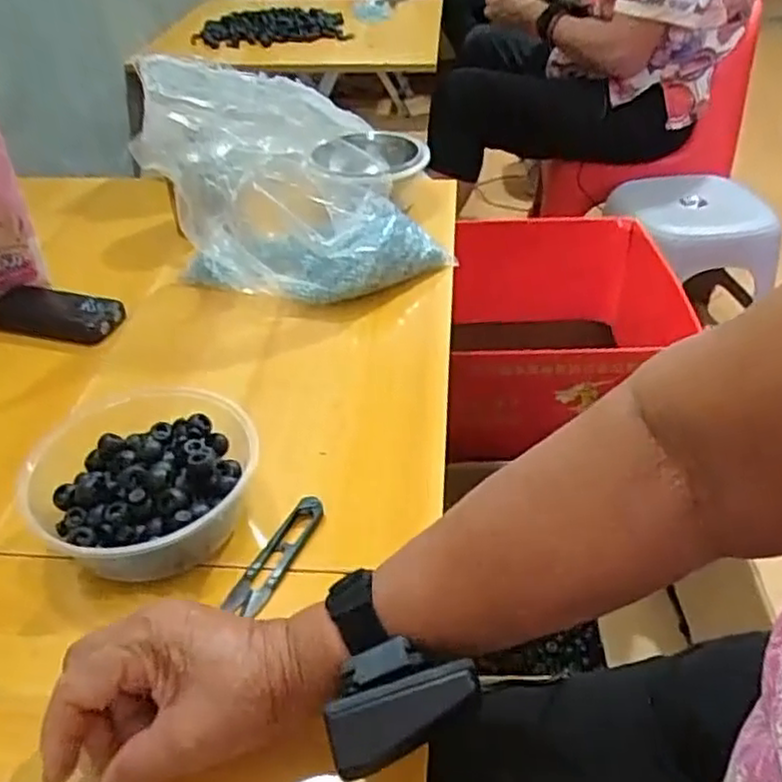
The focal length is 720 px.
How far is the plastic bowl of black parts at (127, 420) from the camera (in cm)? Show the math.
Endpoints: (18, 485), (249, 485)
Real span ~ 14.8 cm
Span in the image = 249 - 18 = 231 px
Depth = focal length * real span / span in the image = 720 * 14.8 / 231 = 46.1 cm
